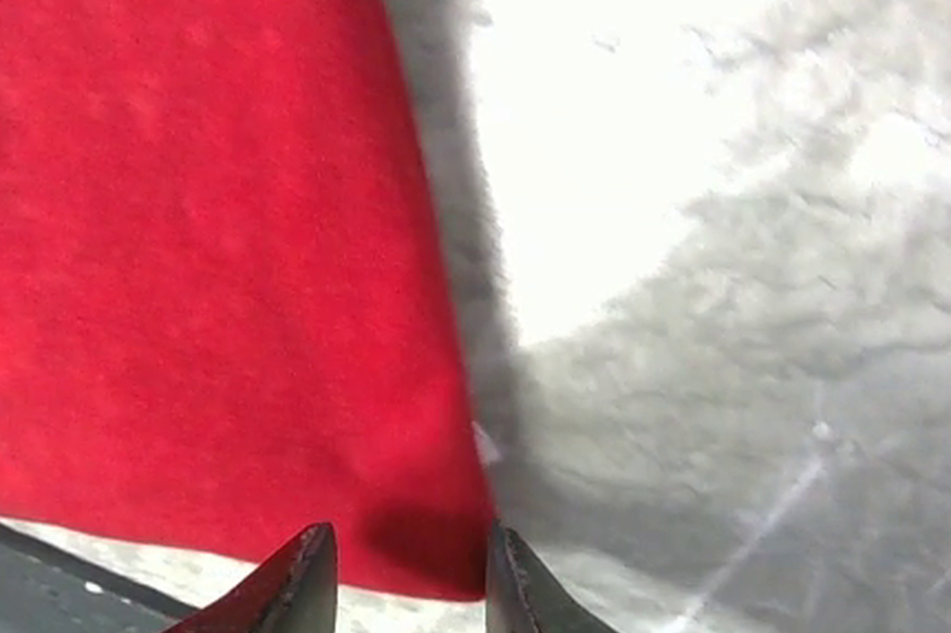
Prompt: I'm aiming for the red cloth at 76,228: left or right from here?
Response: left

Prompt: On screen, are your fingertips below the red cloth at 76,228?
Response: yes

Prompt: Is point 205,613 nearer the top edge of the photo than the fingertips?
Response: no

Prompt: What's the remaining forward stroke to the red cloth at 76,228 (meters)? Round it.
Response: 0.05

